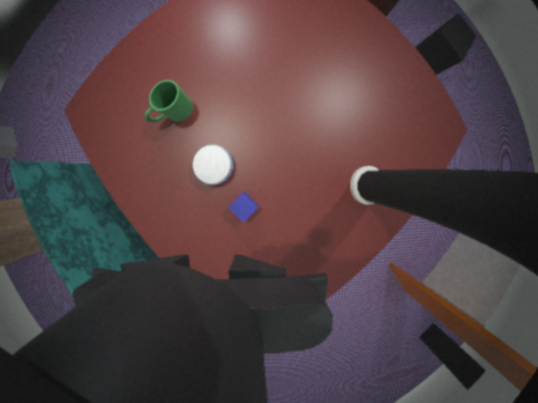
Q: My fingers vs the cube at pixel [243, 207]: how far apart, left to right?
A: 0.014 meters to the right, approximately.
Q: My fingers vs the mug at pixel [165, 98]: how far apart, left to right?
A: 0.167 meters to the left, approximately.
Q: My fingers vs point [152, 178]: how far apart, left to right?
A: 0.211 meters to the left, approximately.
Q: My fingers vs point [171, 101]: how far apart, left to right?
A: 0.164 meters to the left, approximately.
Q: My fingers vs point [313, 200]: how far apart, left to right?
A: 0.168 meters to the right, approximately.
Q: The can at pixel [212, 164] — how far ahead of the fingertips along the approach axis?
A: Roughly 0.287 meters ahead of the tips.
